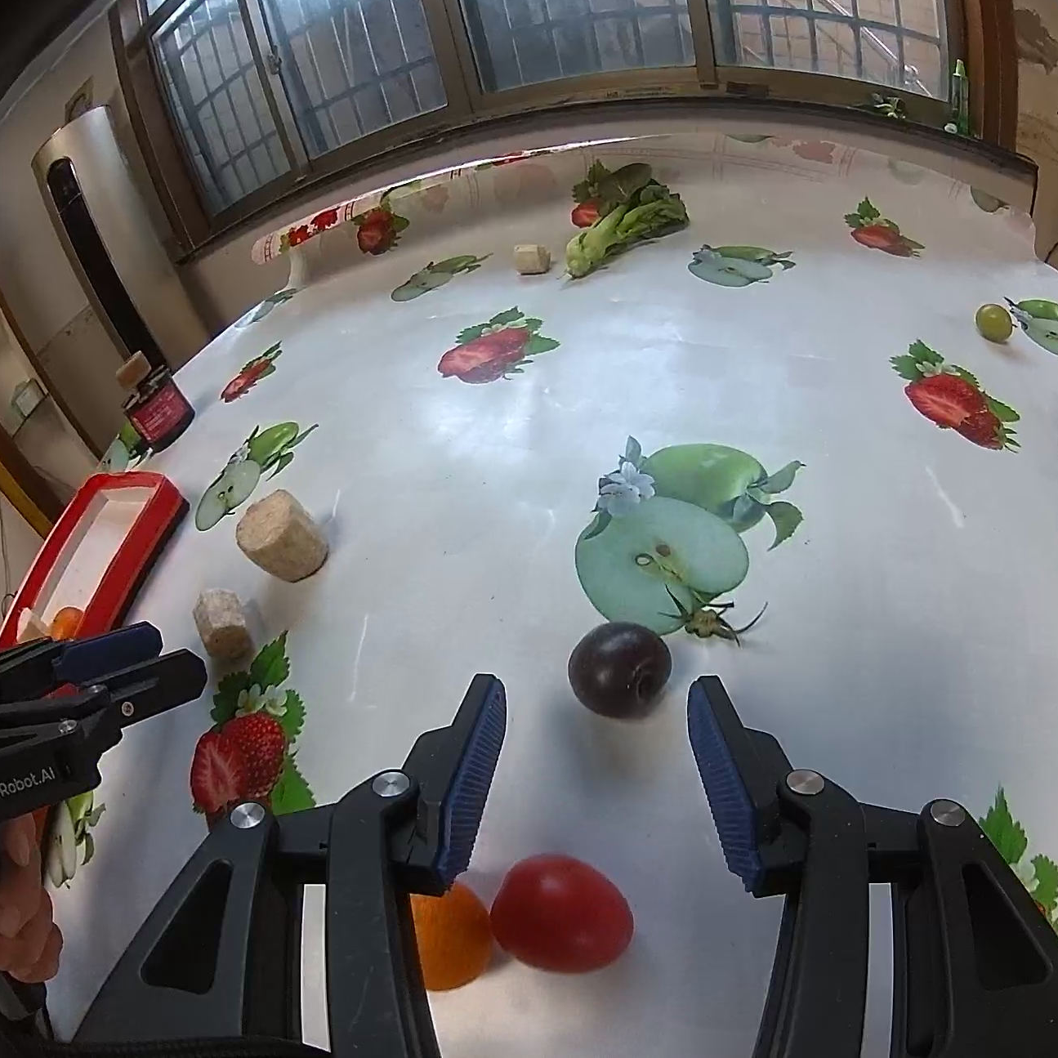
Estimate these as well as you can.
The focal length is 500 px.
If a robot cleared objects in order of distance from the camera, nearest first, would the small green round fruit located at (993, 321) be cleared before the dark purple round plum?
no
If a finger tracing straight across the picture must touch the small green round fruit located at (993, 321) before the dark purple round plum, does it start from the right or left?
right
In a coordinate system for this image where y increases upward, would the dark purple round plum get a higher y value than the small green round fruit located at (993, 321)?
no
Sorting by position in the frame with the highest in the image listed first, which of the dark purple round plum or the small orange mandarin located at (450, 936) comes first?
the dark purple round plum
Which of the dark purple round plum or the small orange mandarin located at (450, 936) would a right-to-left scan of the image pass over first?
the dark purple round plum
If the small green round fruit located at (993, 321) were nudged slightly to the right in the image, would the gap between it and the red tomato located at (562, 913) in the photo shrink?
no
